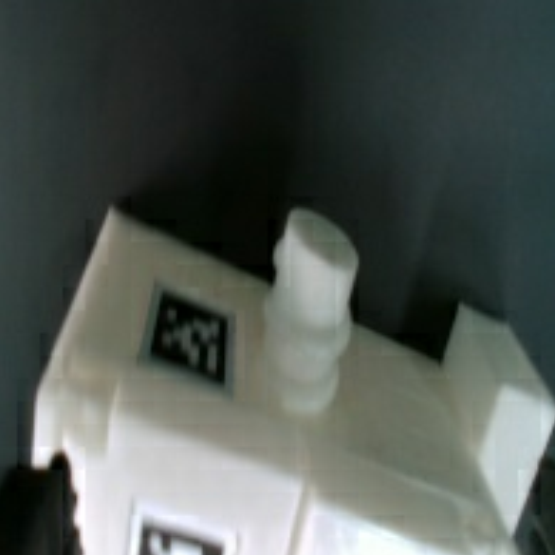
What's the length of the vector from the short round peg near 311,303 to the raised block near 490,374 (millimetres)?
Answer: 65
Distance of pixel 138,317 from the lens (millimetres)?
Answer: 119
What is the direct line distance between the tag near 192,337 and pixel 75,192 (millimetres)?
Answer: 52
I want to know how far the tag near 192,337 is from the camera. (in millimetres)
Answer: 123
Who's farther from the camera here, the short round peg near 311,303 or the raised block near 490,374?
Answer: raised block
